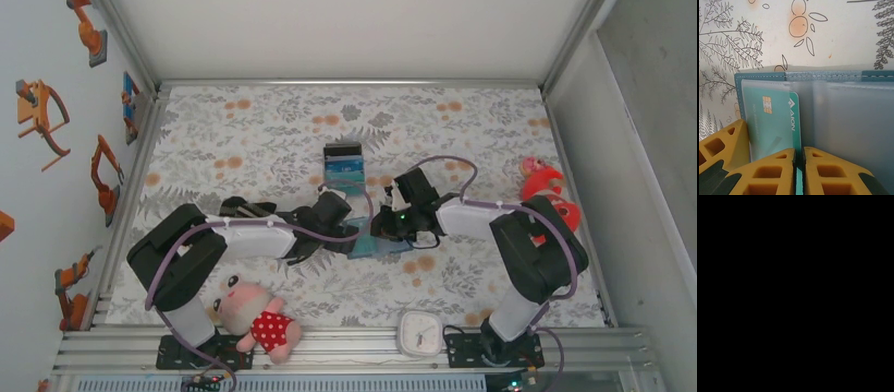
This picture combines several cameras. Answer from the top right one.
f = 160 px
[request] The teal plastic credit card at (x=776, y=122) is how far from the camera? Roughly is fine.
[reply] About 10 cm.
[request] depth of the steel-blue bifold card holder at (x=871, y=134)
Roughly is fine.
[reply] About 7 cm.
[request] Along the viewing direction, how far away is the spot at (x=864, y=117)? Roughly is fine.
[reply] About 7 cm.
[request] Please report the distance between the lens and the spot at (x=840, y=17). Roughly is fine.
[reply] About 7 cm.
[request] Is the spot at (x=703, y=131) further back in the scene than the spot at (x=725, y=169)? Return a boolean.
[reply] True
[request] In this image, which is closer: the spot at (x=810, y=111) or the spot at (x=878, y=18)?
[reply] The spot at (x=878, y=18).
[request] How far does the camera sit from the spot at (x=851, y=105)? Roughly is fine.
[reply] About 8 cm.
